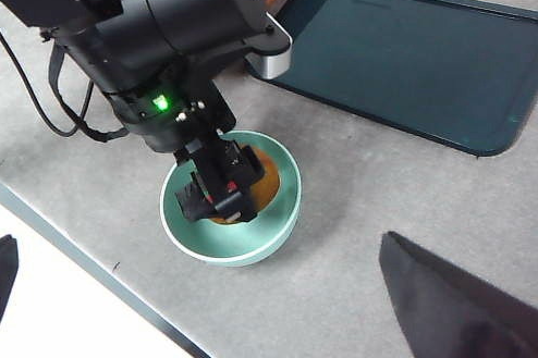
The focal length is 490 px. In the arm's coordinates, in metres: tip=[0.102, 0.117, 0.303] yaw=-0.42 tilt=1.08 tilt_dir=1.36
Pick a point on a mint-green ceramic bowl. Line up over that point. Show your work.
Mint-green ceramic bowl: pixel (245, 243)
Where the gripper would land: below the image
Gap right in the image ~ -0.058 m
Gap up in the image ~ 0.128 m
Image right, in the arm's axes = (cos(yaw), sin(yaw)) = (cos(-0.42), sin(-0.42)) = (0.913, -0.408)
Image up, in the arm's axes = (-sin(yaw), cos(yaw)) = (0.408, 0.913)
Move = gap right * image right + gap up * image up = -0.058 * (0.913, -0.408) + 0.128 * (0.408, 0.913) = (-0.001, 0.141) m
Target = tip + move = (0.102, 0.117) + (-0.001, 0.141) = (0.101, 0.258) m
Length of the move = sqrt((-0.001)**2 + 0.141**2) = 0.141 m
Lined up before moving (within 0.02 m)? 0.141 >= 0.02, so no
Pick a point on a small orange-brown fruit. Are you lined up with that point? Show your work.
Small orange-brown fruit: pixel (259, 190)
Where the gripper would land: below the image
Gap right in the image ~ -0.033 m
Gap up in the image ~ 0.146 m
Image right, in the arm's axes = (cos(yaw), sin(yaw)) = (cos(-0.42), sin(-0.42)) = (0.913, -0.408)
Image up, in the arm's axes = (-sin(yaw), cos(yaw)) = (0.408, 0.913)
Move = gap right * image right + gap up * image up = -0.033 * (0.913, -0.408) + 0.146 * (0.408, 0.913) = (0.029, 0.147) m
Target = tip + move = (0.102, 0.117) + (0.029, 0.147) = (0.131, 0.264) m
Length of the move = sqrt(0.029**2 + 0.147**2) = 0.150 m
Lined up (within 0.02 m)? 0.150 >= 0.02, so no
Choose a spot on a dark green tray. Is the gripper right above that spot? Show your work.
Dark green tray: pixel (438, 66)
Where the gripper would land: below the image
Gap right in the image ~ 0.134 m
Gap up in the image ~ 0.282 m
Image right, in the arm's axes = (cos(yaw), sin(yaw)) = (cos(-0.42), sin(-0.42)) = (0.913, -0.408)
Image up, in the arm's axes = (-sin(yaw), cos(yaw)) = (0.408, 0.913)
Move = gap right * image right + gap up * image up = 0.134 * (0.913, -0.408) + 0.282 * (0.408, 0.913) = (0.237, 0.203) m
Target = tip + move = (0.102, 0.117) + (0.237, 0.203) = (0.339, 0.320) m
Length of the move = sqrt(0.237**2 + 0.203**2) = 0.312 m
Lined up (within 0.02 m)? 0.312 >= 0.02, so no
